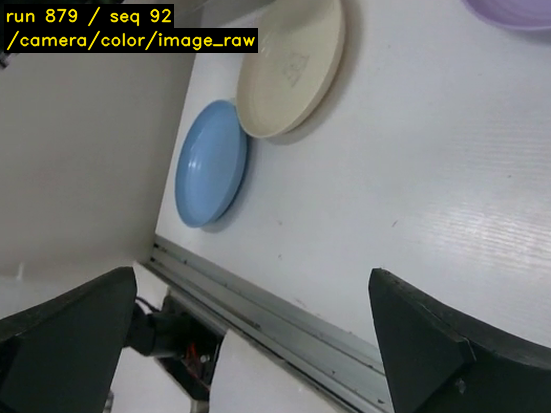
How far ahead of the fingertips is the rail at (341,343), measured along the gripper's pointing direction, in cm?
8.4 centimetres
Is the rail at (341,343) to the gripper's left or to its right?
Right
